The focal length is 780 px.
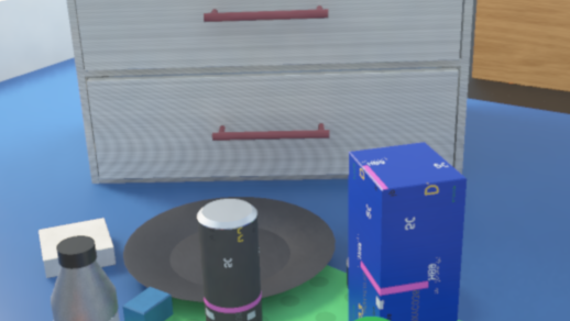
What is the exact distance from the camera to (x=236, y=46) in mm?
979

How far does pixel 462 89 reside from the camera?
1008 mm

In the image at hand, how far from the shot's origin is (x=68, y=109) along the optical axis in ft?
4.478

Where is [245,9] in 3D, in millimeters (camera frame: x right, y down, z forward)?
(-49, -188, 959)

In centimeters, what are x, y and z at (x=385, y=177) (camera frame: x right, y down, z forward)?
(7.7, 1.3, 59.5)

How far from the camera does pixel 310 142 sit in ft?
3.374

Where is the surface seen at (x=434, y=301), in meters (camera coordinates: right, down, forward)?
(0.119, 0.113, 0.628)

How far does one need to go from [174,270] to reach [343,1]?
1.267ft

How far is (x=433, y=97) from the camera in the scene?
100.1 centimetres

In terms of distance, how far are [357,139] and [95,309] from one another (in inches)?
20.14

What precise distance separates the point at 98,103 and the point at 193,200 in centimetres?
17.8

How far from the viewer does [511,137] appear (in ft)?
3.865

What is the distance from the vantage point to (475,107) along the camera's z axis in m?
1.307

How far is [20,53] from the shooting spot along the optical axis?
1.562 m

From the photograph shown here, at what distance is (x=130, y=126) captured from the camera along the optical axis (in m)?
1.024
